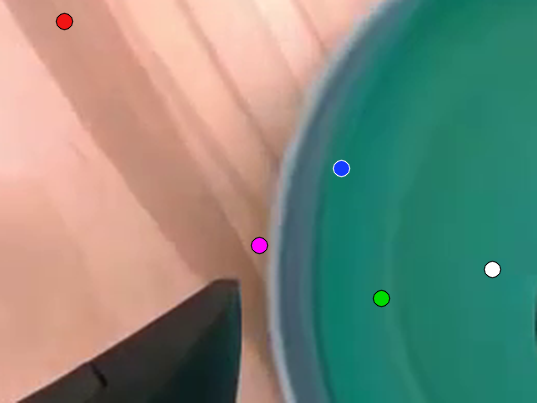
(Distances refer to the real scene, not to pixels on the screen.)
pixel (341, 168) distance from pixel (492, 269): 7 cm
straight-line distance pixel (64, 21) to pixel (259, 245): 9 cm
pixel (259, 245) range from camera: 23 cm
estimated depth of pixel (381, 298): 21 cm
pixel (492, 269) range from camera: 23 cm
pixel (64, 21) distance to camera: 22 cm
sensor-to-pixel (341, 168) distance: 20 cm
